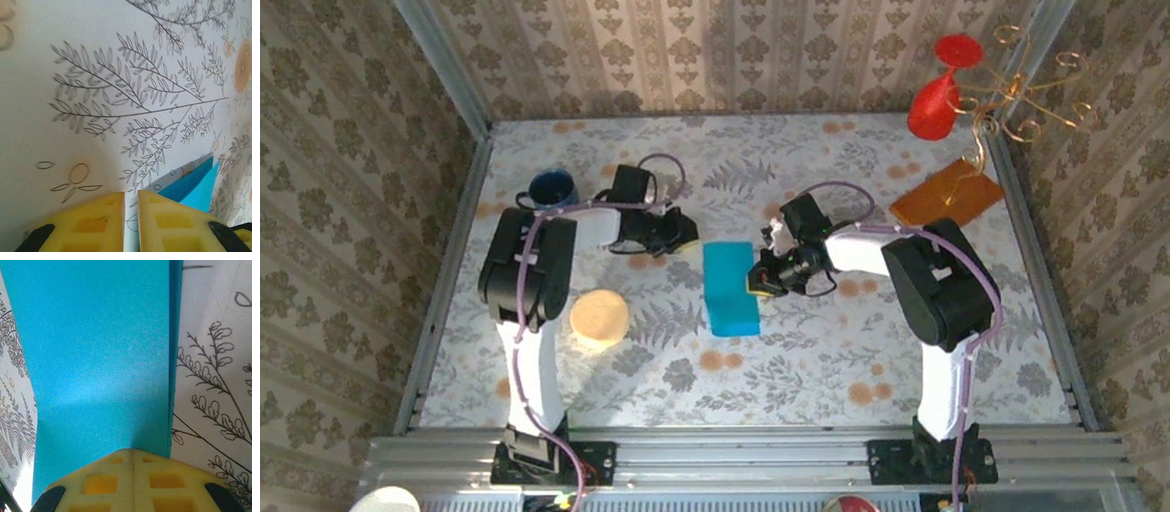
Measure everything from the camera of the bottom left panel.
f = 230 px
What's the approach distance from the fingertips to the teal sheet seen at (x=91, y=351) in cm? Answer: 0.9 cm
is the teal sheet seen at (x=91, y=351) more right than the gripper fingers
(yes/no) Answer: no
